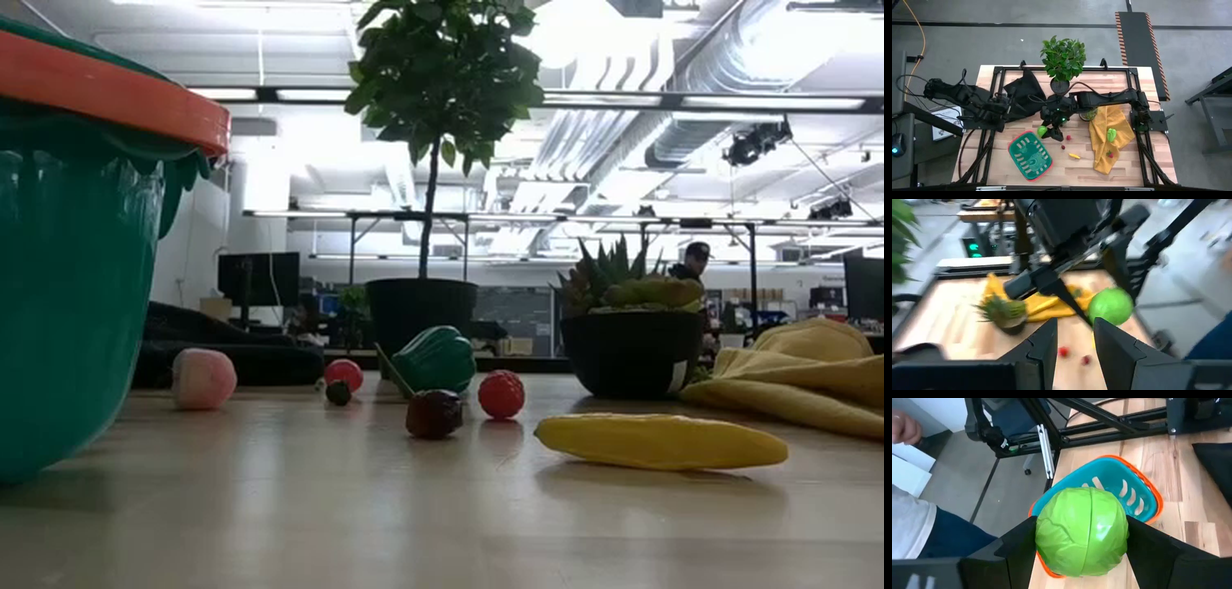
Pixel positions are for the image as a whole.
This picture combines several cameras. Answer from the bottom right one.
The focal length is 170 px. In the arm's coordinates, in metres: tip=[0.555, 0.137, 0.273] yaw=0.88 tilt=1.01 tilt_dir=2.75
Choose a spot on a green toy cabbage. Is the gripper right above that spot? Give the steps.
Green toy cabbage: pixel (1081, 530)
Going straight down, the gripper lands at: (1081, 522)
Gap right in the image ≈ 0.007 m
Gap up in the image ≈ -0.013 m
Image right, in the arm's axes = (cos(yaw), sin(yaw)) = (cos(0.88), sin(0.88)) = (0.637, 0.771)
Image up, in the arm's axes = (-sin(yaw), cos(yaw)) = (-0.771, 0.637)
Move = gap right × image right + gap up × image up = 0.007 × (0.637, 0.771) + (-0.013) × (-0.771, 0.637) = (0.014, -0.003) m
New position = tip + move = (0.555, 0.137) + (0.014, -0.003) = (0.569, 0.134) m
Distance to move = √(0.014² + (-0.003)²) = 0.014 m
Lined up (within 0.02 m)? 0.014 < 0.02, so yes
